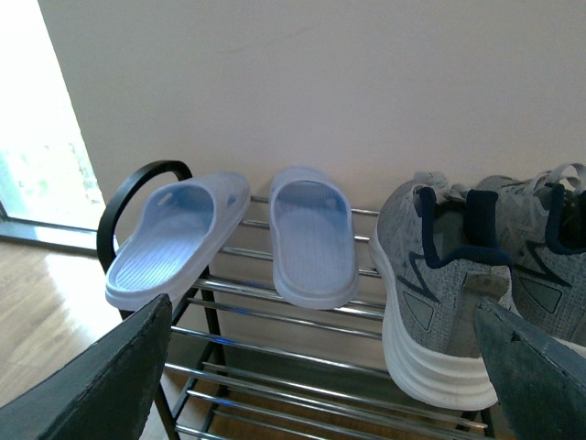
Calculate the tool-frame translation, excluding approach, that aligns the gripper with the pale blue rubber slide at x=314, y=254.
right by 1.3 centimetres, down by 14.3 centimetres
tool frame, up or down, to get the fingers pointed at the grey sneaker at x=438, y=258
down
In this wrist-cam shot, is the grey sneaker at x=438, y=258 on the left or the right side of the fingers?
right
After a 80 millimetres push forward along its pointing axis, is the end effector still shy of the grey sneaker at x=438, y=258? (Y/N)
Y
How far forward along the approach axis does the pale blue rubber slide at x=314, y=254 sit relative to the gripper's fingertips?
approx. 23.2 centimetres
